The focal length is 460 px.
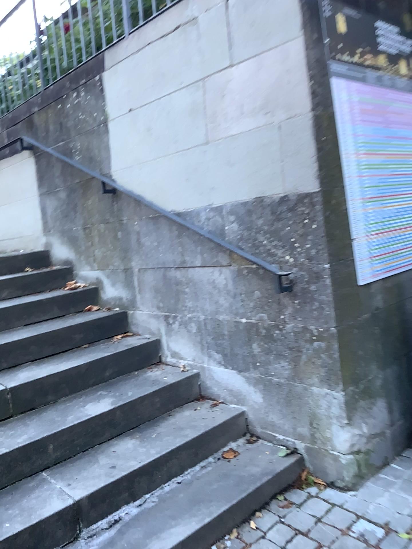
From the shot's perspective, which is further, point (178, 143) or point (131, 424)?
point (178, 143)

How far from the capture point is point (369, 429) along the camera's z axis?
2.01m

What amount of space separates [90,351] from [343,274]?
148 centimetres

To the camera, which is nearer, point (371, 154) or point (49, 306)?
point (371, 154)

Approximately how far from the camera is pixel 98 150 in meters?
3.10

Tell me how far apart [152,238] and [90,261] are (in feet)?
2.56

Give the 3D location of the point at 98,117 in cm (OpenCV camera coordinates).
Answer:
(-71, -101, 307)

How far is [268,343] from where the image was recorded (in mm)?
2197

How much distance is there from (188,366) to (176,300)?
0.39m

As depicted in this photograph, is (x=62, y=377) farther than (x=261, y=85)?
Yes

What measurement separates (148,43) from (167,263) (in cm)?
127

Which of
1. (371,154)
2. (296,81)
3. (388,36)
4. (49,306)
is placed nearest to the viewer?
(296,81)

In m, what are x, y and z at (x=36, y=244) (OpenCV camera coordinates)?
(-1.53, -0.22, 4.16)

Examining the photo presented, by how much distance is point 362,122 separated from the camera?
83.4 inches

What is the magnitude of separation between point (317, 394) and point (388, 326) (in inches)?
18.7

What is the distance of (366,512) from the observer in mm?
1811

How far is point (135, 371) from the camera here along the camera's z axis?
265cm

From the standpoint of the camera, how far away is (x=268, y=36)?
2.01 m

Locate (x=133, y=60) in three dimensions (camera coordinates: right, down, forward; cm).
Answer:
(-43, -125, 274)

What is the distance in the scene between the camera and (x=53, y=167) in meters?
3.56

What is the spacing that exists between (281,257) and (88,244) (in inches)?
67.6

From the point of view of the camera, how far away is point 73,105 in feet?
10.7

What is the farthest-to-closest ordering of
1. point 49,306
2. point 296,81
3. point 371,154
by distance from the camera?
point 49,306 → point 371,154 → point 296,81
